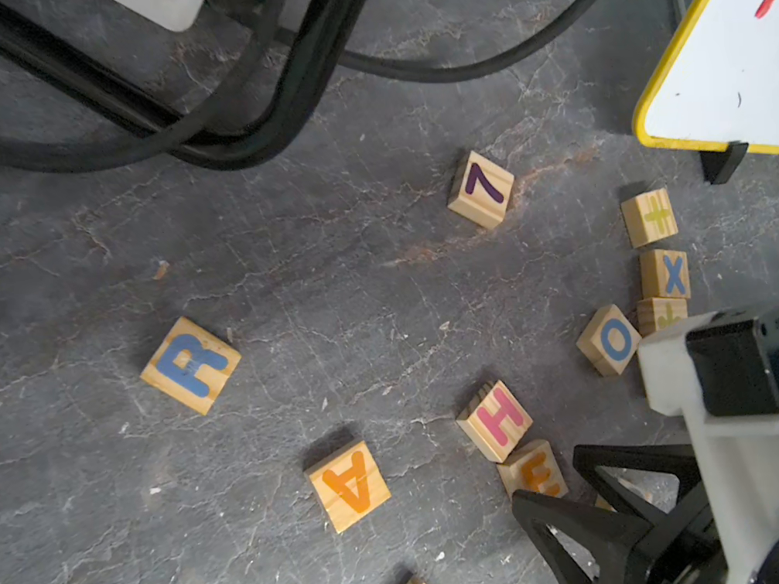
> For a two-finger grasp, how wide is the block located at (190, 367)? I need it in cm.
3.0 centimetres
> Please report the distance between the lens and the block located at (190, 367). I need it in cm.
21.8 centimetres
